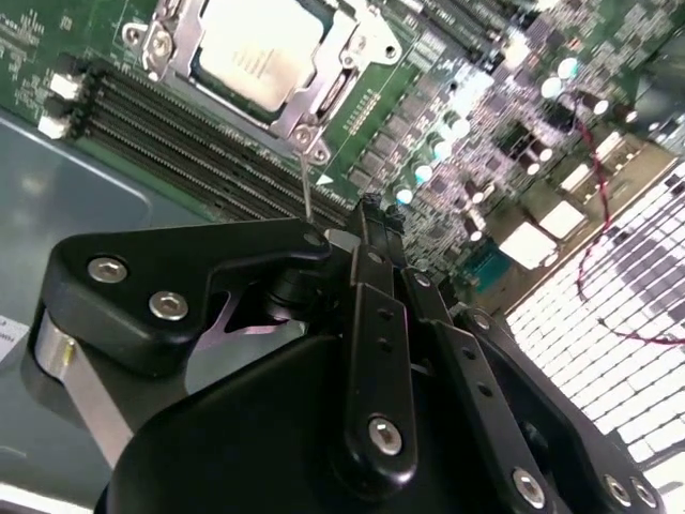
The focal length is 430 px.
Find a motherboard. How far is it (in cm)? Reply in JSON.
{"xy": [441, 107], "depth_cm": 19.3}
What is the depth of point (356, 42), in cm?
17.5
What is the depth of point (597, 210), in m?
0.192
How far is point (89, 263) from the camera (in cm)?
7.1
